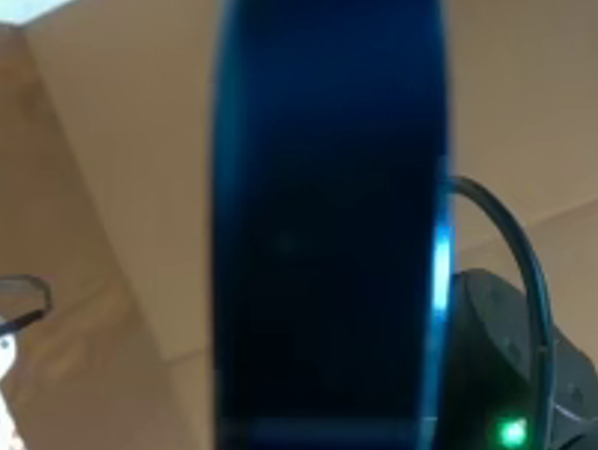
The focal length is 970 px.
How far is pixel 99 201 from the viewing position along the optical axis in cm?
110.2

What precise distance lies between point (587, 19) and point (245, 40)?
96.6cm

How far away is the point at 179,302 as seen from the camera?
43.54 inches

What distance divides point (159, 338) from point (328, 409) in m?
1.081

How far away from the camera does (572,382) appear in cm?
28.2

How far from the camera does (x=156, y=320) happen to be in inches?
43.88

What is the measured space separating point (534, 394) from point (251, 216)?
0.721ft

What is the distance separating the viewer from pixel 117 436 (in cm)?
93.4

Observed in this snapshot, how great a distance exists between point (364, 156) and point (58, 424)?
83.2 centimetres

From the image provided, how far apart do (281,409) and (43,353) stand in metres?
0.844

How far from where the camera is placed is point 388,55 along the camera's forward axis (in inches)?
2.04

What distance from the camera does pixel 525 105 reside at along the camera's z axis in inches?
38.58

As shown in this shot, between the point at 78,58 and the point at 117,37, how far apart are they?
51mm

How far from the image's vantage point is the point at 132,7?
106.0 centimetres

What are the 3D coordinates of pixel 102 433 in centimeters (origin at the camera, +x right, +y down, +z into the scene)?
(-18.5, 19.6, 90.7)

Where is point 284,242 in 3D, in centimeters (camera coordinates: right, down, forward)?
(-0.1, 0.1, 5.2)

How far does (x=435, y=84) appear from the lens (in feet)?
0.170

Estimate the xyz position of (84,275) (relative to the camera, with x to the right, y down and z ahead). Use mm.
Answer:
(-222, 53, 1005)
